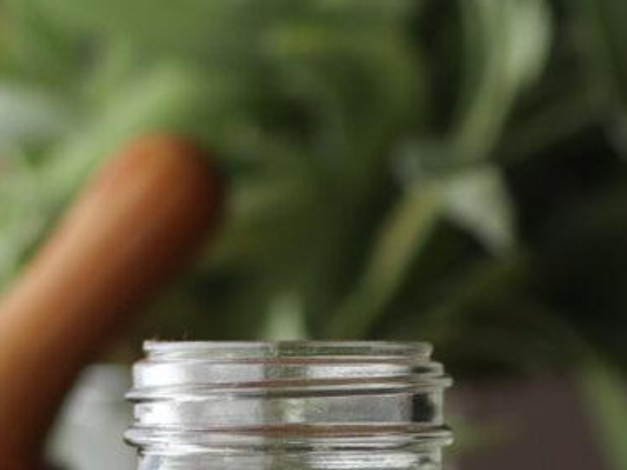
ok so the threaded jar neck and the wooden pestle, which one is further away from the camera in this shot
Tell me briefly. Farther: the wooden pestle
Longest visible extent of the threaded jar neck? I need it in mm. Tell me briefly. Looks like 38 millimetres.
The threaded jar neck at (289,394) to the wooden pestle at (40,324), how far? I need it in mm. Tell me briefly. Approximately 119 millimetres.
